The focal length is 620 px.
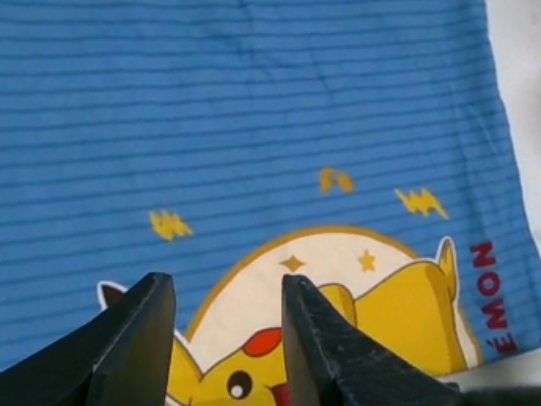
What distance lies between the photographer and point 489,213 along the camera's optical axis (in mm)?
520

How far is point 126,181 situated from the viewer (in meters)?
0.397

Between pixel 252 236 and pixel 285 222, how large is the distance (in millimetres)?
28

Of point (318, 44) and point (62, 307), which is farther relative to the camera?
point (318, 44)

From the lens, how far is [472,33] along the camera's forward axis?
532 mm

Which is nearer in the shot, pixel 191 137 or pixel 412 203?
pixel 191 137

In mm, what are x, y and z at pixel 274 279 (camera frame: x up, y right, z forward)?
(-54, 3, 432)

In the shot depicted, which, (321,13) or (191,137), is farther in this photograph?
(321,13)

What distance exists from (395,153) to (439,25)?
0.122m

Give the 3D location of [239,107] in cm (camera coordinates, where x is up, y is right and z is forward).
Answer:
(6.8, -2.2, 44.2)

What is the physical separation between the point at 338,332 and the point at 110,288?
0.302 m

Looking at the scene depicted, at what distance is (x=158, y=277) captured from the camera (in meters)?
0.141

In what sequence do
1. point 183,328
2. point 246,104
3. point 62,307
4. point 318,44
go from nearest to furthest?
point 62,307
point 183,328
point 246,104
point 318,44

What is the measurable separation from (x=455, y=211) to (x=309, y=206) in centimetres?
13.5

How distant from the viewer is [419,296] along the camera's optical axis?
1.578ft

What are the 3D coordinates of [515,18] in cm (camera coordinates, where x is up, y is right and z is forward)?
(17.5, 23.1, 59.1)

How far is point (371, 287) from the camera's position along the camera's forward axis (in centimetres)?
46.5

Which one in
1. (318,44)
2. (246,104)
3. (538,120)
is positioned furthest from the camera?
(538,120)

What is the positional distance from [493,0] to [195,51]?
0.311 metres

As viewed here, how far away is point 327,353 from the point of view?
93 mm

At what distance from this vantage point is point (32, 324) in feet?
1.172

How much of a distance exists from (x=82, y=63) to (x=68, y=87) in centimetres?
1.9

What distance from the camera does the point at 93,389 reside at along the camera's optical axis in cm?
7.9
